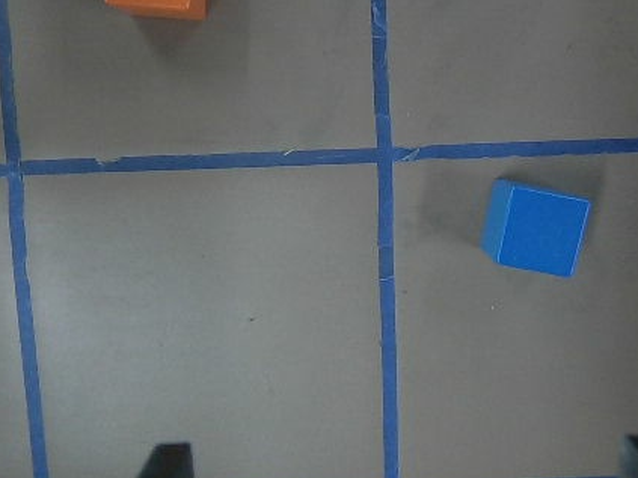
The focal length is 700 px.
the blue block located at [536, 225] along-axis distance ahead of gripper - 26.6 cm.
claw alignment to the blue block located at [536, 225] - 9.9 cm right, 1.4 cm up.
